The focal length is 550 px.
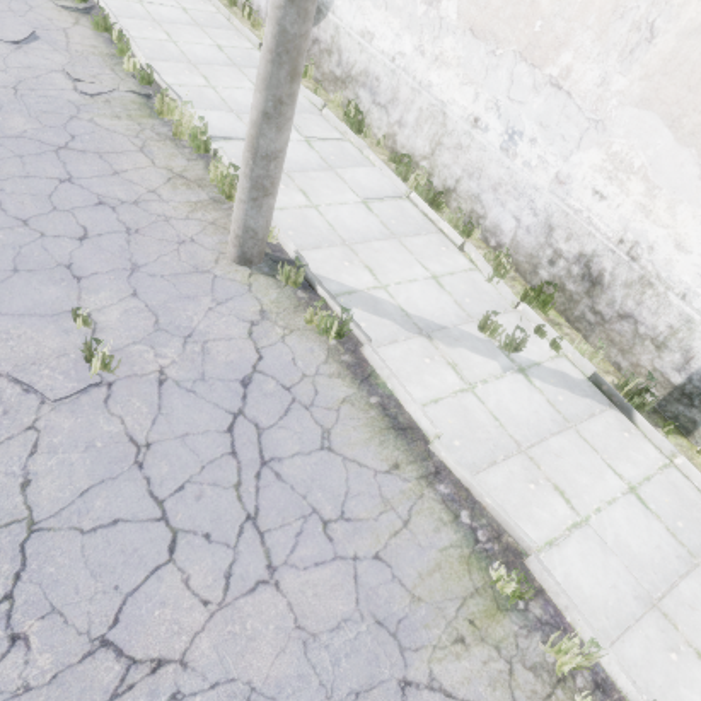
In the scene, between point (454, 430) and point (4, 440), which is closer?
point (4, 440)

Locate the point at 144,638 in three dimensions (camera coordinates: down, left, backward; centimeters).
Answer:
(215, 153, -391)

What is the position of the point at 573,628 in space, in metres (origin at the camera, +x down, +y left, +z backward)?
(2.61, -2.09, -5.00)

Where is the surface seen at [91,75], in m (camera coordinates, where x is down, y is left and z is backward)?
(-4.71, 4.48, -9.63)

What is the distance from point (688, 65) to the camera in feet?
22.3

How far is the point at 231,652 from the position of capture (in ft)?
13.2

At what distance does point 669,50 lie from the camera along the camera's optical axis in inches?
272

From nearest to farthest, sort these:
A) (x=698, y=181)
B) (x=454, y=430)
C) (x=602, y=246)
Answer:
(x=454, y=430) < (x=698, y=181) < (x=602, y=246)

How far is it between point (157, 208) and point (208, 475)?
4.27 metres

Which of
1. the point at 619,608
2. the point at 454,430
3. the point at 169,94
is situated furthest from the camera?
the point at 169,94

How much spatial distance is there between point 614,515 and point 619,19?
622 centimetres

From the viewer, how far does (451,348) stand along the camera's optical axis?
7346 mm

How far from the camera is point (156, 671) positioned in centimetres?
379

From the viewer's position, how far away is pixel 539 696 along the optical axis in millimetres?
4474

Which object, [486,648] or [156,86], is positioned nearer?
[486,648]

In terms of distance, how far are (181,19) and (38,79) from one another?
16.5ft

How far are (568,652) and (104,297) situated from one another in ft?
19.3

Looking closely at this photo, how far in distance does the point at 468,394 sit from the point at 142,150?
6.14m

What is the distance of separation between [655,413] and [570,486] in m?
2.40

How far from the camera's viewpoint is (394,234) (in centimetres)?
903

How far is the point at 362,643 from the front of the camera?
4.35 meters

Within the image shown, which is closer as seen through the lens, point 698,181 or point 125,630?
point 125,630

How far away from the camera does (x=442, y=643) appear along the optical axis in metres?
4.54
